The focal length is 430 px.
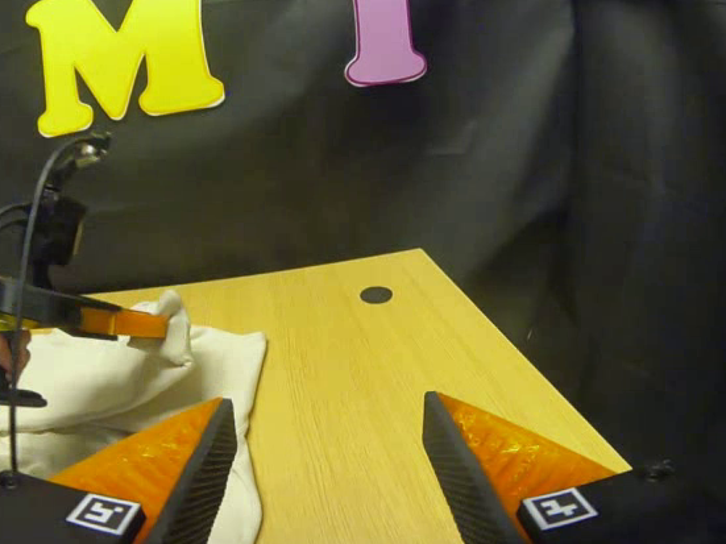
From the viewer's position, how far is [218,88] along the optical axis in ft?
2.00

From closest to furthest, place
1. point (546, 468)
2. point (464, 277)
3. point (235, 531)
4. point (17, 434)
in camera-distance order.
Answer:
1. point (546, 468)
2. point (235, 531)
3. point (17, 434)
4. point (464, 277)

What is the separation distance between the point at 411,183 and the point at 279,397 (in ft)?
1.67

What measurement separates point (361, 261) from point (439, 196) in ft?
0.69

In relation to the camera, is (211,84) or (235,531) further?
(211,84)

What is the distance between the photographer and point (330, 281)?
0.75 meters

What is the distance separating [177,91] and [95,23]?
223 mm

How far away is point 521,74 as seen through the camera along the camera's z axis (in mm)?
709

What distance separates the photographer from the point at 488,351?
21.43 inches

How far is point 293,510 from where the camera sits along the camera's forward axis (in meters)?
0.33

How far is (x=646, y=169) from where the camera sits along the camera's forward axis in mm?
613

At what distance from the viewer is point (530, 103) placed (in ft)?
2.39

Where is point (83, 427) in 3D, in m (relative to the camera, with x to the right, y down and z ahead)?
(-0.319, 0.222, 0.389)

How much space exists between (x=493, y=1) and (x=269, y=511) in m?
0.94

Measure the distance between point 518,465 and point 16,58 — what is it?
913mm

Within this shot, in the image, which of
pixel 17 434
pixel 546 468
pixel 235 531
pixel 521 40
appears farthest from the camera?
pixel 521 40

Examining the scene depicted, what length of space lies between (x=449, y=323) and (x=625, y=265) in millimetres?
394

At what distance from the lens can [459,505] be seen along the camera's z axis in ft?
0.34

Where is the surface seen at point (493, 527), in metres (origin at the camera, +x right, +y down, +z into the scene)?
(0.031, 0.069, 0.079)

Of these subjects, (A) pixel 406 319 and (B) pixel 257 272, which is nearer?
(A) pixel 406 319

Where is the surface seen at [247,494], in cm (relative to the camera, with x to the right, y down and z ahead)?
(-10.2, 24.3, 33.9)

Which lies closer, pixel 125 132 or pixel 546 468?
pixel 546 468

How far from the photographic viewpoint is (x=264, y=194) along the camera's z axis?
72.8 cm
